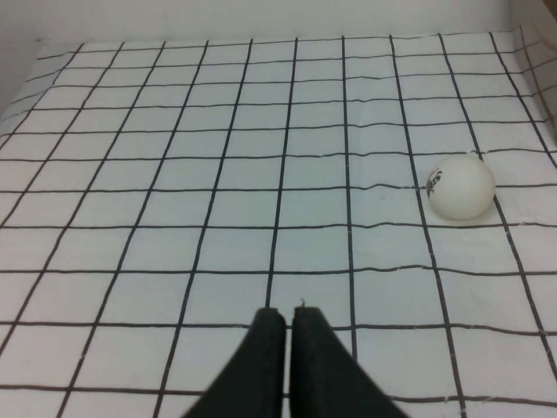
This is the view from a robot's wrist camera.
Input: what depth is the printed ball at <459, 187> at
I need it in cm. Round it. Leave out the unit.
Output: 31
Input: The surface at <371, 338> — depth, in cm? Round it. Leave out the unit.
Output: 27
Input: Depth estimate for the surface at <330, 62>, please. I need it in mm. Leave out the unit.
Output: 496
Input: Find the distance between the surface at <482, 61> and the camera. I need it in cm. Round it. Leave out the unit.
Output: 48
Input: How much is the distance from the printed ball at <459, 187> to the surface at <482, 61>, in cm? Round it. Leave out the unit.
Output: 22
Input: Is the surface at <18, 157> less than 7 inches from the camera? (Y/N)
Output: N.
